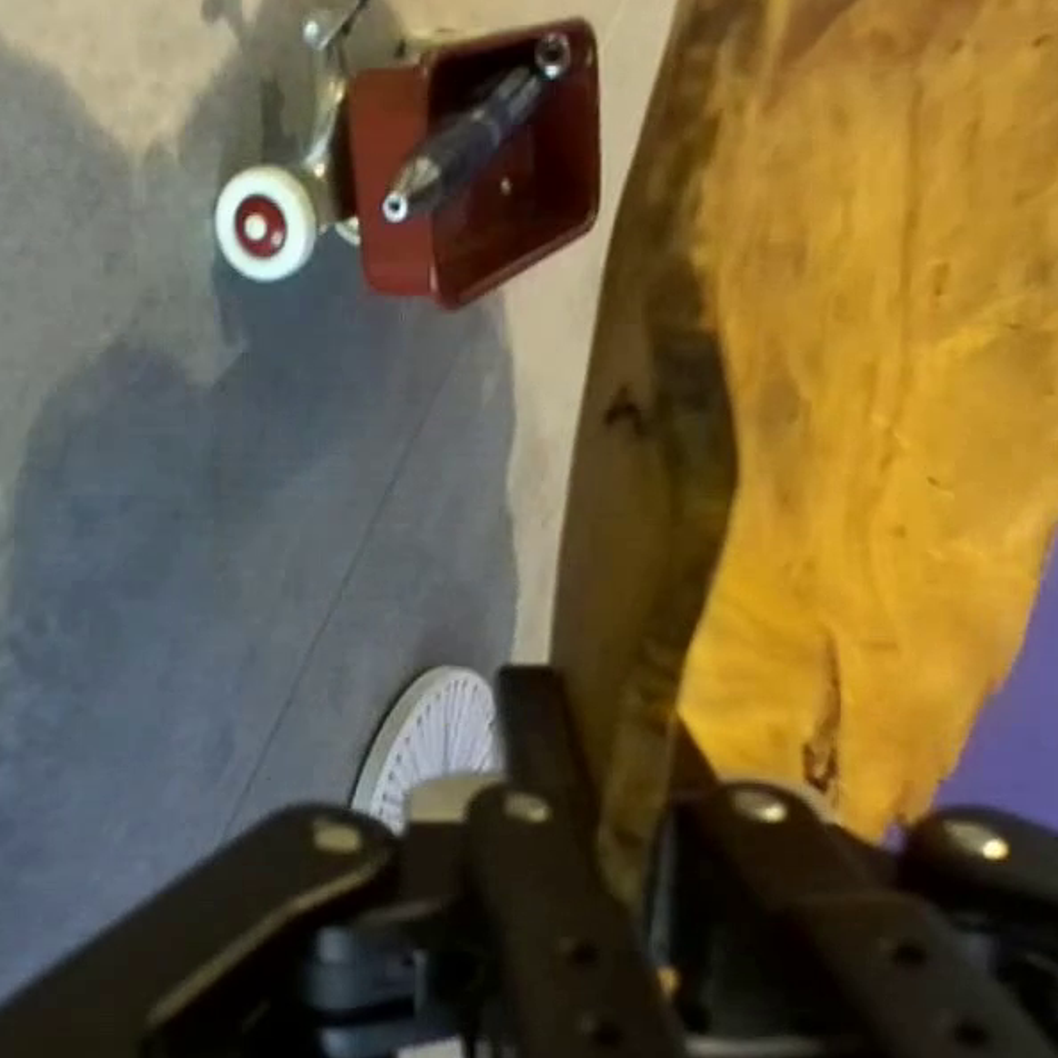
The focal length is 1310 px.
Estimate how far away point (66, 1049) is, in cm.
9.3
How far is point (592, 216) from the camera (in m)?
0.325
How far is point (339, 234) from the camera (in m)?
0.295
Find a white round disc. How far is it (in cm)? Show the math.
Position in the image: (268, 214)
Opposite edges: (267, 164), (267, 280)
Size in the image = 280 - 164 = 116 px
Physical size: about 2.1 cm
Distance from the camera = focal length * physical size / size in the image = 1310 * 2.1 / 116 = 23.7 cm
